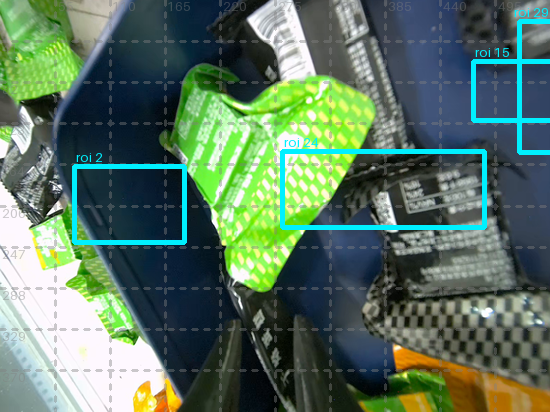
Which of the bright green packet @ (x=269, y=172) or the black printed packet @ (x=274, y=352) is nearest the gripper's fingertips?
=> The black printed packet
